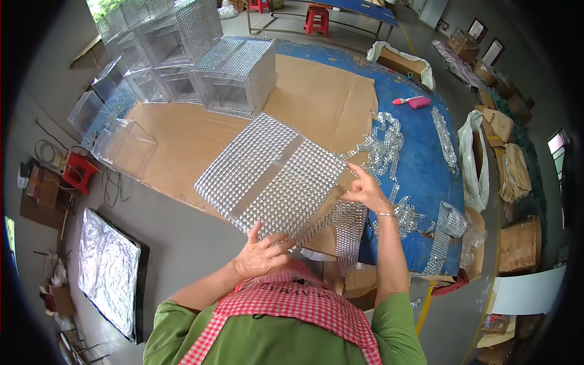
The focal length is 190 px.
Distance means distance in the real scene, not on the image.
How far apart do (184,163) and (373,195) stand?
0.680 m

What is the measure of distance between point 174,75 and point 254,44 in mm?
392

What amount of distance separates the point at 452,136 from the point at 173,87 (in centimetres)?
155.4

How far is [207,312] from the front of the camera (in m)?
0.220

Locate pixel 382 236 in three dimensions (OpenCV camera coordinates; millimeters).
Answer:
(202, 112, 365)

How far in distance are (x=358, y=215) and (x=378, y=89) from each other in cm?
81.1

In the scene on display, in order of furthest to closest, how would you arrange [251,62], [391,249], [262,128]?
[251,62] > [262,128] > [391,249]

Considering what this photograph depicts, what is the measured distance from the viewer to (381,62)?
114.0cm

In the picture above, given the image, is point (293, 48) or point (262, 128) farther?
point (293, 48)

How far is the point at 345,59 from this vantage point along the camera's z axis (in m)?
0.928

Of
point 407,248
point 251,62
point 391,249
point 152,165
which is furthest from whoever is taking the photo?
point 152,165

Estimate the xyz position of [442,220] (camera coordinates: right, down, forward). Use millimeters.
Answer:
(672, 153, 612)

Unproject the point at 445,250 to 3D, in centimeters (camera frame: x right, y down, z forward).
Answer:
(67.9, 28.4, 57.2)

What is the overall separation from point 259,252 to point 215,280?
0.373ft

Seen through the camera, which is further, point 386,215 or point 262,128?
point 262,128

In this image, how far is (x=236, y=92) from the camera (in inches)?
30.99

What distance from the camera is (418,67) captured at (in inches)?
43.61

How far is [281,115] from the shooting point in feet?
2.494

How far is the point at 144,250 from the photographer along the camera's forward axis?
1.062m

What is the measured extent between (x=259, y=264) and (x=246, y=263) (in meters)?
0.036

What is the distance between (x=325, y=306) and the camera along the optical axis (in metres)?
0.231

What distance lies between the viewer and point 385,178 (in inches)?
26.91
